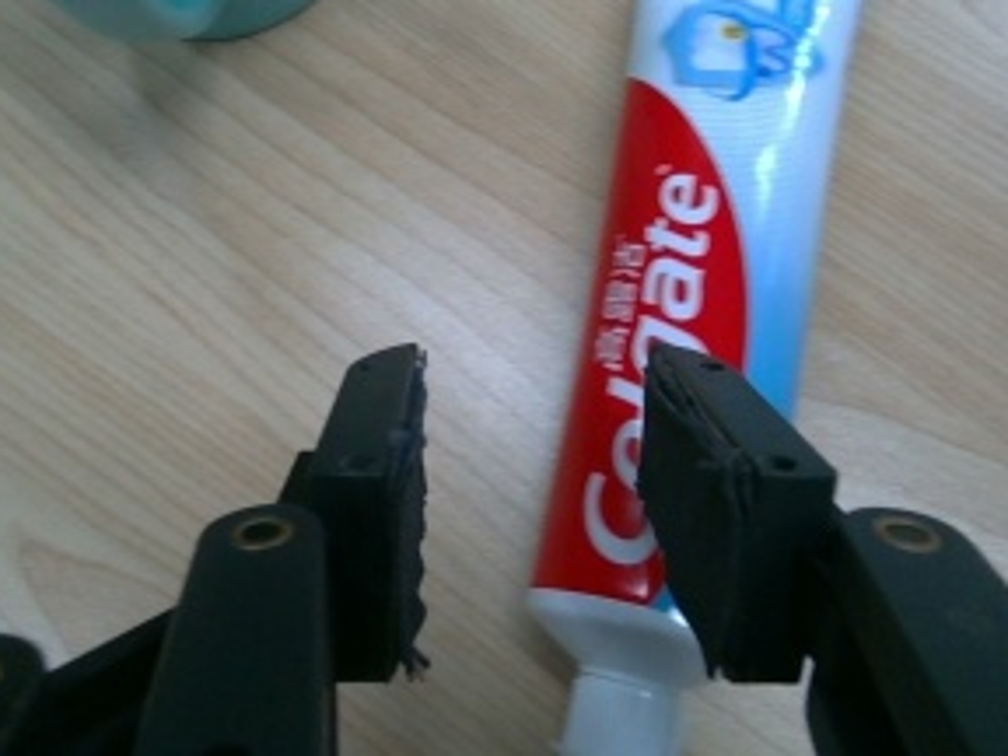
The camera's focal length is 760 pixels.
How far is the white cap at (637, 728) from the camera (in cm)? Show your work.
Real span ≈ 1.9 cm
Edges: (565, 728), (680, 728)
Span in the image = 680 − 565 = 115 px
Depth = focal length × real span ÷ span in the image = 760 × 1.9 ÷ 115 = 12.6 cm
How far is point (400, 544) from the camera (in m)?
0.075
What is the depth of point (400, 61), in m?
0.188
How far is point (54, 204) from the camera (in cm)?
18.3
